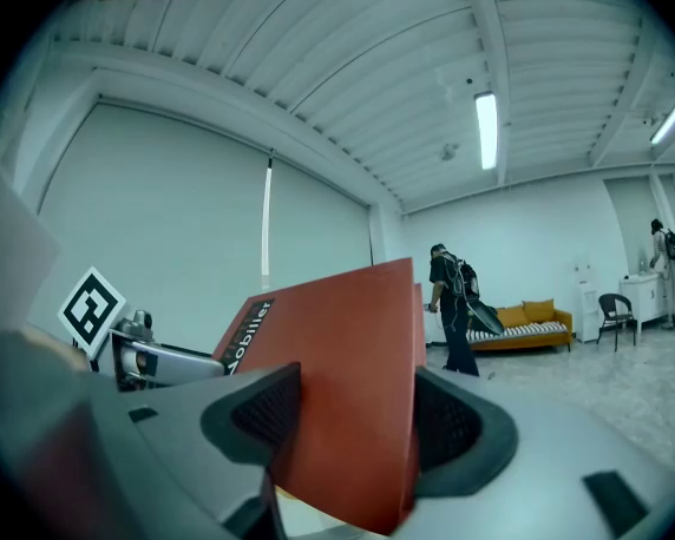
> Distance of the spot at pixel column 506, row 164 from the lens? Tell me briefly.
Somewhere near 1.751 m.
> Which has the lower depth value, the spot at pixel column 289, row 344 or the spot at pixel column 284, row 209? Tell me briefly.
Looks like the spot at pixel column 289, row 344.
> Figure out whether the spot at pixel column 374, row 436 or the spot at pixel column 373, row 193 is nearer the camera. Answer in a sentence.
The spot at pixel column 374, row 436 is nearer the lens.
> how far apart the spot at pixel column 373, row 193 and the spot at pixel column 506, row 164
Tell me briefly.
Close to 2.156 m.
